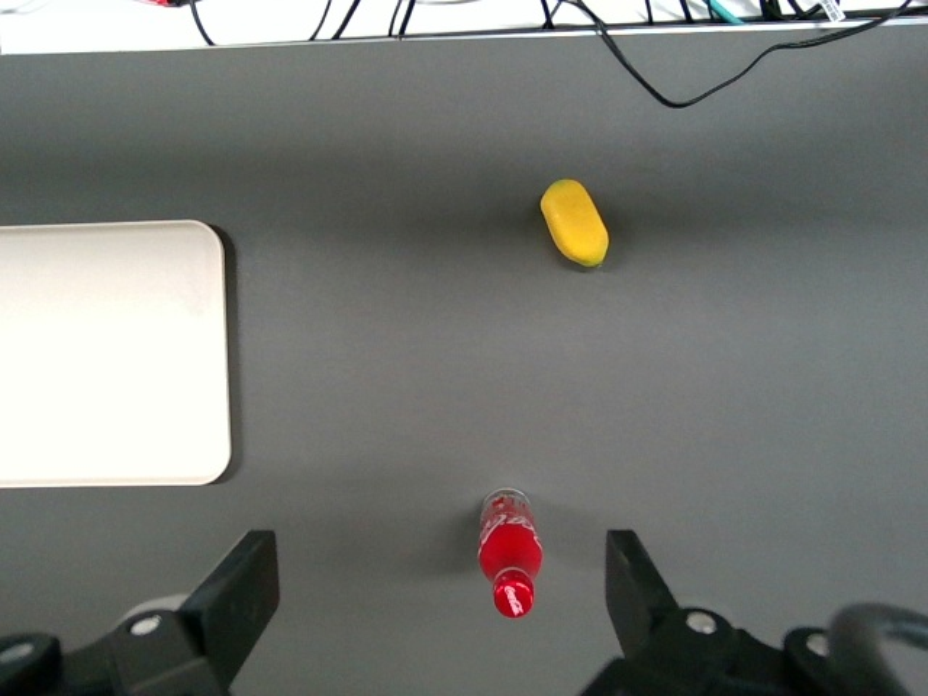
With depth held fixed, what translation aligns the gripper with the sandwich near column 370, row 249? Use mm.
Sandwich not found
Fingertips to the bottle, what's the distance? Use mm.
278 millimeters
